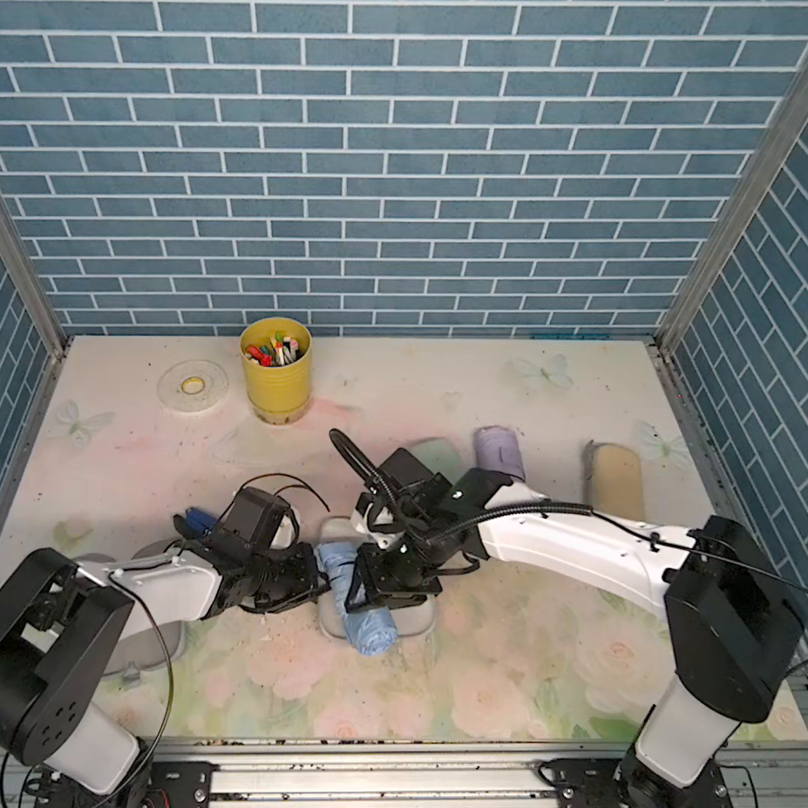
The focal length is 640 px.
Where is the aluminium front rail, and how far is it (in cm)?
(274, 795), 76.6 cm
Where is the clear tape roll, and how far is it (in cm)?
(194, 384), 115.8 cm
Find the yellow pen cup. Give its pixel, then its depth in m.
(277, 349), 1.012 m
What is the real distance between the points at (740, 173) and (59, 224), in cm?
110.3
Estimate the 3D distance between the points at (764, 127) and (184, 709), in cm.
115.6
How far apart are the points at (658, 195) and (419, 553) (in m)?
0.729
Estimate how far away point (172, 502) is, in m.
1.020
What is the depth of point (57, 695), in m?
0.442
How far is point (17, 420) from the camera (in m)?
1.138
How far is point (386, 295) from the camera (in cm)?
119.3
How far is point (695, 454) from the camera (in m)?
1.095
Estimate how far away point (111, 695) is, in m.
0.829
